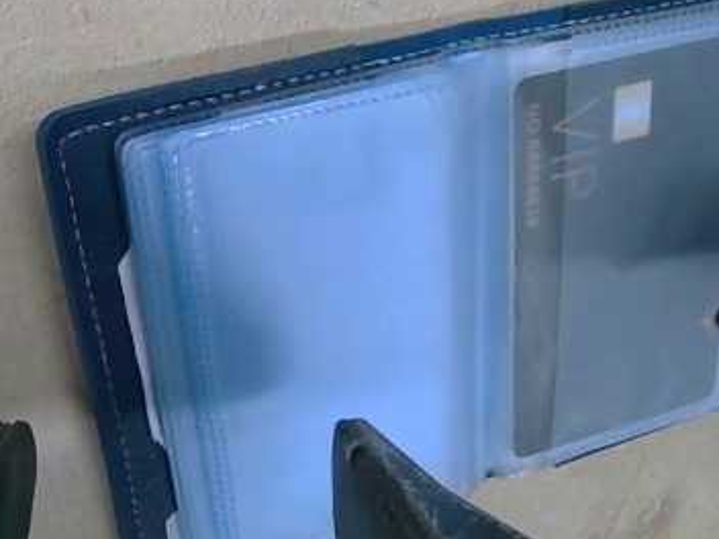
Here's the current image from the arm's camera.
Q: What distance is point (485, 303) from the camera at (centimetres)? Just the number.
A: 18.4
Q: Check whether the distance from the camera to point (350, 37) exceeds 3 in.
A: Yes.
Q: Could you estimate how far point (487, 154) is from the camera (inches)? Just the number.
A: 6.7
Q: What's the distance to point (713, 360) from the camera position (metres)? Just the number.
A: 0.224
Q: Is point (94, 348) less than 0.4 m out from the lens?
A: Yes.
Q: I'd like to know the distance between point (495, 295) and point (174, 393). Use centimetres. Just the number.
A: 6.8
